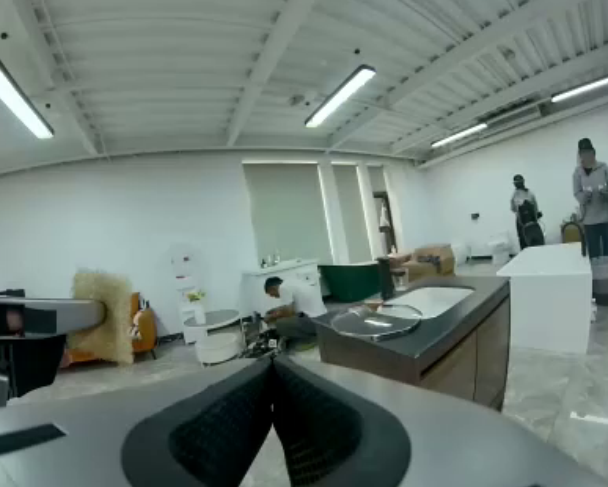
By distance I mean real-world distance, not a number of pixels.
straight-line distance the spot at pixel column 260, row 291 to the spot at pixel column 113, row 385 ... 2.04 m
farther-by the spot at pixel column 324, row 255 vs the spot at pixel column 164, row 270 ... 1.48 m
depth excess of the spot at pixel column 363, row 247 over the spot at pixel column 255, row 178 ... 1.07 m
